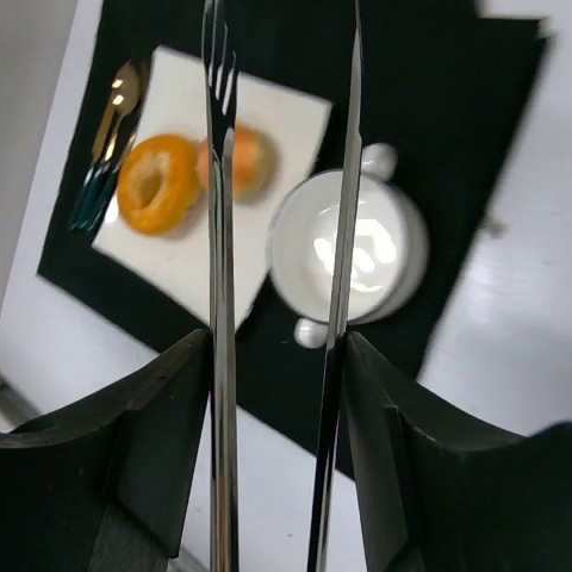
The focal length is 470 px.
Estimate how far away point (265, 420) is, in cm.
39.4
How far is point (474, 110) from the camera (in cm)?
31.1
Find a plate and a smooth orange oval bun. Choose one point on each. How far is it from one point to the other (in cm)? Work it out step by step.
Plate: pixel (173, 261), depth ~ 44.6 cm
Smooth orange oval bun: pixel (157, 190), depth ~ 41.8 cm
Gap in the image plane ~ 6.3 cm
Depth gap = 44.6 - 41.8 = 2.8 cm
Total distance = sqrt(gap in the image plane**2 + depth gap**2) = sqrt(6.3**2 + 2.8**2) = 6.9 cm
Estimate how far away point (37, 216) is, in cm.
58.2
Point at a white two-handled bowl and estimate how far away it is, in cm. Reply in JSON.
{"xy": [391, 250], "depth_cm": 31.5}
